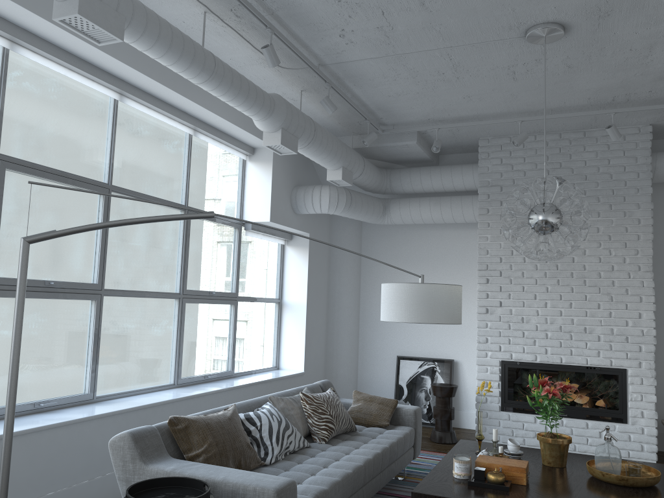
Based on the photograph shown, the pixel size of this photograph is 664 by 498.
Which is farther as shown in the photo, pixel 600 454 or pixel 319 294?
pixel 319 294

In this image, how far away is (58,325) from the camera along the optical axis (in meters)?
19.1

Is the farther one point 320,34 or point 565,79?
point 565,79

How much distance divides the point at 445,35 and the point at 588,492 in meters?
2.97

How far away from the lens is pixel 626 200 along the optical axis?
565 cm

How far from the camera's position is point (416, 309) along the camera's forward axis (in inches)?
113

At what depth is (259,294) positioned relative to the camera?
3891 cm

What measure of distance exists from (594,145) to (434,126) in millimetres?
1638

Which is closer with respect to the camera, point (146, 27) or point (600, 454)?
point (146, 27)

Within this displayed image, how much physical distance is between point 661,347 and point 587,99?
273 centimetres

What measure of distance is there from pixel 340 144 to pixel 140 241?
18.1 metres

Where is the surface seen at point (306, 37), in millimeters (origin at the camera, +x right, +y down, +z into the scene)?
(-181, -1500, 4073)

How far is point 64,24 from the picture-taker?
2.81m

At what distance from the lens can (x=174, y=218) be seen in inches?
92.4

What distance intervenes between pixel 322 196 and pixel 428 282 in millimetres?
1798

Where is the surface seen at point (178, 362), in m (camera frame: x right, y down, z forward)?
(-1.32, 0.97, 4.95)

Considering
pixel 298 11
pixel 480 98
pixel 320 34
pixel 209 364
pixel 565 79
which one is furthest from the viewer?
pixel 209 364

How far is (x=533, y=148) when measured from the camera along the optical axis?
605 centimetres

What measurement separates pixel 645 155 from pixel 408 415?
3.48m

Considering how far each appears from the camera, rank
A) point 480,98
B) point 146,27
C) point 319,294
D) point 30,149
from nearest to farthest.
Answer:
point 146,27
point 480,98
point 319,294
point 30,149

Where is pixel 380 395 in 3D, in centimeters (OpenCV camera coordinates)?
(60, 178, 701)

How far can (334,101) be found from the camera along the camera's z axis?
5331 mm

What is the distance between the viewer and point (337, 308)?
7066mm
